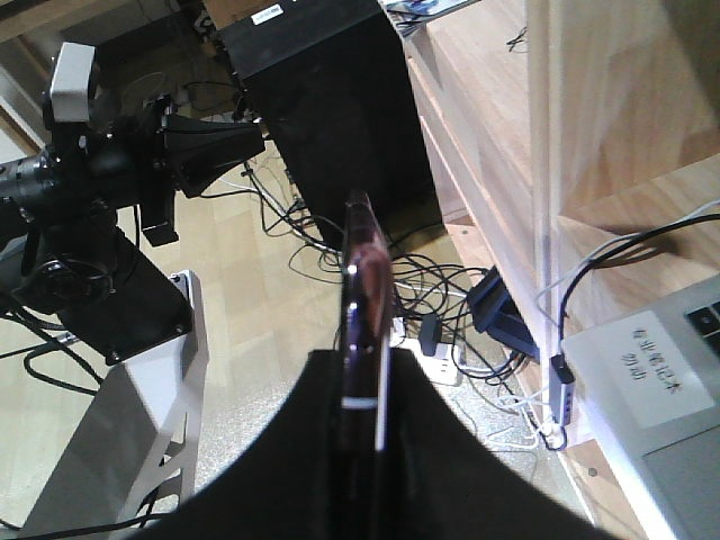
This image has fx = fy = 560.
**Question:** The spot at (x=17, y=455) is how far from the camera, in inches? Just the number.
**Answer:** 57.2

**Question:** Answer this for the image: the spot at (x=532, y=374) closer to the camera than the spot at (x=34, y=417)? Reply YES or NO.
**Answer:** YES

**Question:** How far back from the lens is the spot at (x=591, y=512), in inches? Just the number.
**Answer:** 37.1

**Question:** Give me the range from the camera to the spot at (x=309, y=207). [inches] Just the number.
**Answer:** 57.7

**Question:** How much distance separates the camera from the spot at (x=413, y=75), in inches? Just the number.
**Answer:** 40.2

